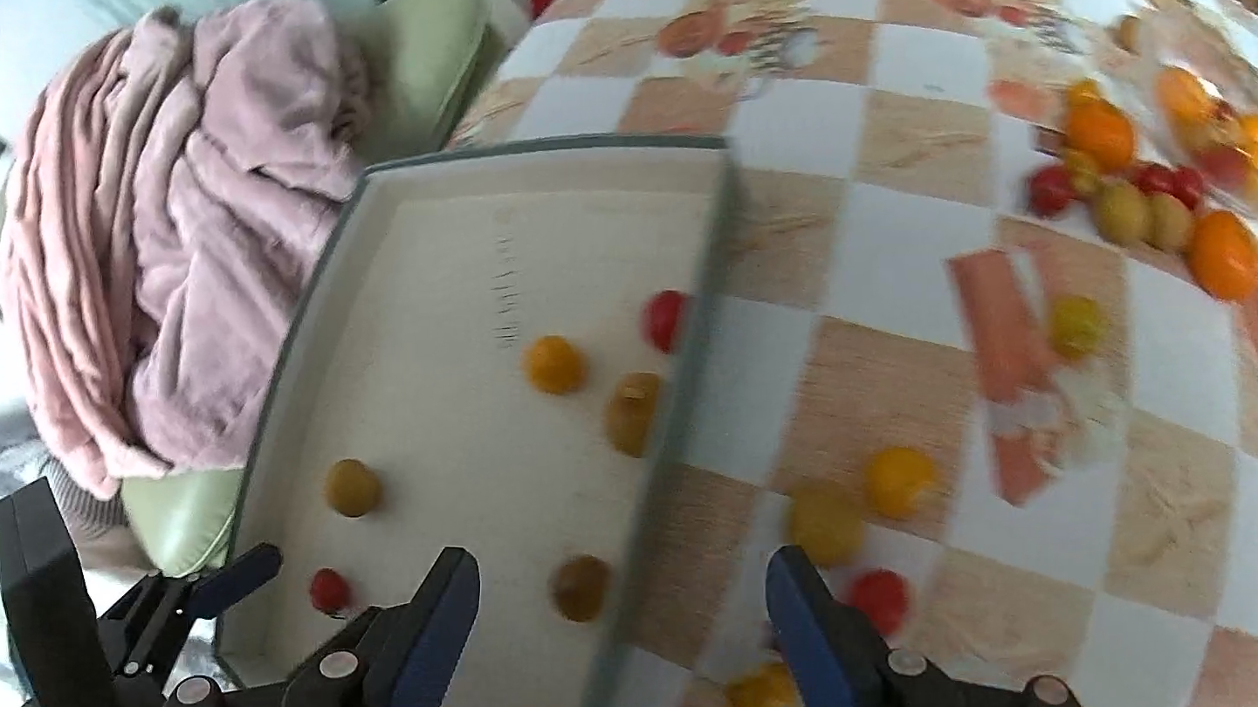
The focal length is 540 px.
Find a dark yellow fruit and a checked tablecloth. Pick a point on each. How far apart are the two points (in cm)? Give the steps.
Dark yellow fruit: pixel (582, 586), depth ≈ 17.0 cm
Checked tablecloth: pixel (897, 122), depth ≈ 19.0 cm
Offset in the image plane ≈ 23.2 cm
Depth offset = 19.0 − 17.0 = 2.0 cm
Distance = √(offset in the image plane² + depth offset²) = √(23.2² + 2.0²) = 23.3 cm
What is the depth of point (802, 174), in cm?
20.1
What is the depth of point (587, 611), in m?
0.168
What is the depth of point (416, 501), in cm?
21.9
